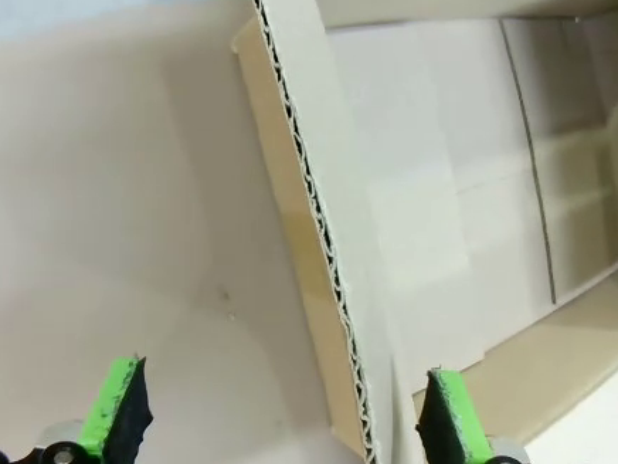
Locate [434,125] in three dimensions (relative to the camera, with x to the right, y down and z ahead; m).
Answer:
(0.085, -0.071, 0.334)

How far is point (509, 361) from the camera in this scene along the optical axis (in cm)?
34.5

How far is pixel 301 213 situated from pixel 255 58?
9.1 cm

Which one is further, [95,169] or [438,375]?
[95,169]

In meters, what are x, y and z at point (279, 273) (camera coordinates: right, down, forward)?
(-0.017, 0.024, 0.304)

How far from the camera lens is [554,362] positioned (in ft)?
1.060

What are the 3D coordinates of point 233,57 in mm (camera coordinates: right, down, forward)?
(-43, -103, 289)

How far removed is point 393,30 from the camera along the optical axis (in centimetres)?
31.9

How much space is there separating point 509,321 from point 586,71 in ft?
0.792

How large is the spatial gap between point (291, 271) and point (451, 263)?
0.376 ft

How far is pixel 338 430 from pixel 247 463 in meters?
0.062

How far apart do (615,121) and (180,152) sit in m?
0.388

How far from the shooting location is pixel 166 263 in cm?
27.6

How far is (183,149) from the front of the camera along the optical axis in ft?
0.916

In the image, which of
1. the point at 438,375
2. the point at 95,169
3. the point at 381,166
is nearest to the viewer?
the point at 438,375

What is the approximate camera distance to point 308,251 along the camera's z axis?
29.4 cm

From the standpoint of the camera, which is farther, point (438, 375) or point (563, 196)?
point (563, 196)

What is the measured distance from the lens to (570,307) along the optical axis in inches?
15.63

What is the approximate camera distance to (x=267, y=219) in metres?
0.300

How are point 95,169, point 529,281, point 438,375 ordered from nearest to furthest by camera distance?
1. point 438,375
2. point 95,169
3. point 529,281

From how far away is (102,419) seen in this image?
105 millimetres

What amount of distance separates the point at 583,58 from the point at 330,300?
336 millimetres
